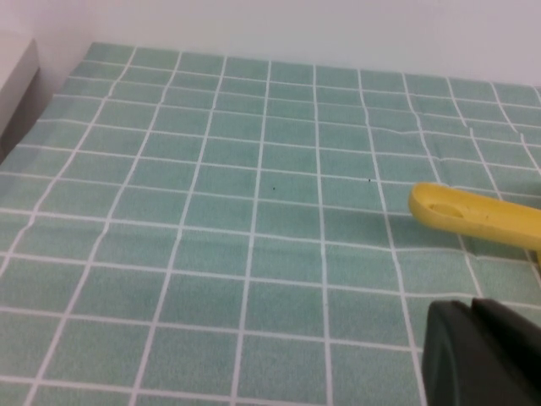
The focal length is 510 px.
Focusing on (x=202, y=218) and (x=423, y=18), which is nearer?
(x=202, y=218)

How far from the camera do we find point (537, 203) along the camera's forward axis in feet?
1.342

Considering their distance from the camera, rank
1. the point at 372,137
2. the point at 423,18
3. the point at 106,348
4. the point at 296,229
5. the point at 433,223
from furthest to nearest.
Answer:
the point at 423,18
the point at 372,137
the point at 296,229
the point at 433,223
the point at 106,348

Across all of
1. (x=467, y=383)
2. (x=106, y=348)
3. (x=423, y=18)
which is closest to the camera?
(x=467, y=383)

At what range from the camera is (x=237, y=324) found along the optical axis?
0.963 ft

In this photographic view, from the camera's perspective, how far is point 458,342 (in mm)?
90

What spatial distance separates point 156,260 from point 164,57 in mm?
301

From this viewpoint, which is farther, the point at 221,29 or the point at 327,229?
the point at 221,29

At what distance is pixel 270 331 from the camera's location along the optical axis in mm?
291

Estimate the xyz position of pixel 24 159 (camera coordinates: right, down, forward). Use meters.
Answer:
(-0.185, -0.039, 0.393)

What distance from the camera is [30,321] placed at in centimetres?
28.3

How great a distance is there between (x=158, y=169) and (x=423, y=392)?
0.807ft

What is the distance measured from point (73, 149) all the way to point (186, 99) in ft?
0.408

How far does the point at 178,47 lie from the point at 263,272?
1.096 ft

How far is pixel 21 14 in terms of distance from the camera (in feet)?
1.774

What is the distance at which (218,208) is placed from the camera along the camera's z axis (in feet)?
1.210

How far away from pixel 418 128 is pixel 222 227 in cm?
23.3

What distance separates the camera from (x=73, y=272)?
31.2 centimetres

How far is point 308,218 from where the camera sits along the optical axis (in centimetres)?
37.0

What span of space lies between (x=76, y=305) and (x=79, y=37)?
14.49 inches

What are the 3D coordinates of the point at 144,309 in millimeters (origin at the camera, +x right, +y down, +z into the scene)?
(-71, 57, 296)

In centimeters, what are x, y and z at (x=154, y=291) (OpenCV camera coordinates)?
(-6.8, 4.9, 30.7)

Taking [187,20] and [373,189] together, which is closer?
[373,189]
